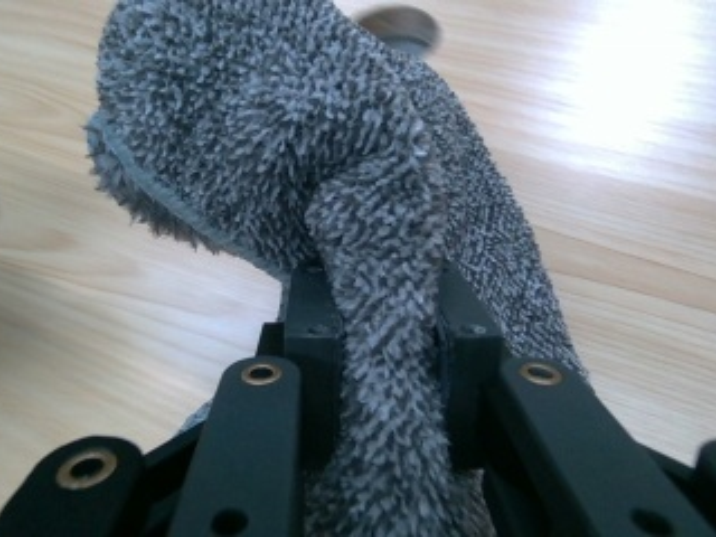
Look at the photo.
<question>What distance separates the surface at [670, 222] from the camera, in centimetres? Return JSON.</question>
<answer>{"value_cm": 18.0}</answer>
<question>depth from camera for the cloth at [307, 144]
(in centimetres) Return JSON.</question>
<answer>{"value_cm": 8.6}</answer>
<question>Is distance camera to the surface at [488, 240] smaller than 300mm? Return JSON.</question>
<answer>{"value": true}</answer>
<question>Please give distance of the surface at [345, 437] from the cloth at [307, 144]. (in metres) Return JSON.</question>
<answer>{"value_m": 0.050}</answer>
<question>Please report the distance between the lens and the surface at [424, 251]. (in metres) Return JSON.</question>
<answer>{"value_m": 0.084}</answer>
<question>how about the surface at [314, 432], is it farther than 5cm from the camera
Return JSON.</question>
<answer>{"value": true}</answer>
